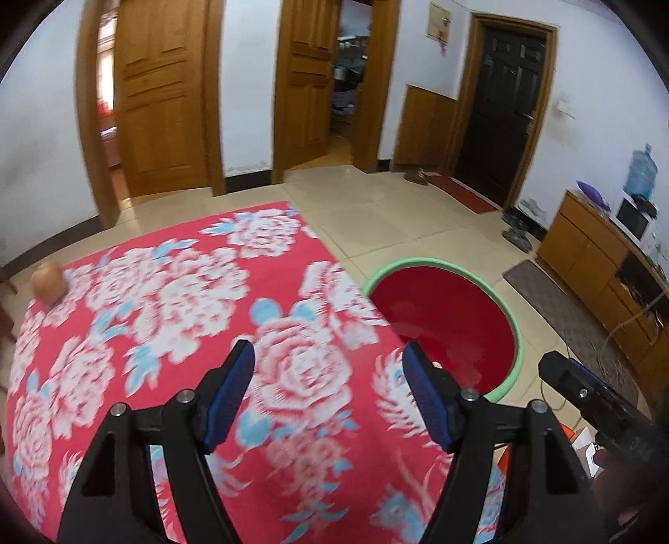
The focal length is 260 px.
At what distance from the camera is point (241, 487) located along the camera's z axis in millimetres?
137

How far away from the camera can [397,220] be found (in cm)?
157.9

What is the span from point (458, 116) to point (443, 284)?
2627 mm

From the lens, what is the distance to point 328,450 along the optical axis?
170 mm

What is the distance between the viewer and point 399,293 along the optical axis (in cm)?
40.5

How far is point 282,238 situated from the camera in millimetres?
372

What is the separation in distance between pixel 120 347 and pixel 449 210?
81.66 inches

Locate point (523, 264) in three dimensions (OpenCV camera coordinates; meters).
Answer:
(1.303, -0.087, 1.388)

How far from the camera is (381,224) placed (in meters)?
1.523

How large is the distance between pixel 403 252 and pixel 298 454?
4.117 feet

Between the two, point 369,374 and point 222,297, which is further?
point 222,297

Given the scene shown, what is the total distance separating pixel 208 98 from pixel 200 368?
1686mm

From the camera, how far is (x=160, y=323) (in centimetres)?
23.8

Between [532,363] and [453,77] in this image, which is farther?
[453,77]

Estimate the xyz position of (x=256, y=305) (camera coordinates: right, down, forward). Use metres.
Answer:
(-0.084, 0.032, 0.275)

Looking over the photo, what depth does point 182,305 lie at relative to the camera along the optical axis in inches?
10.30
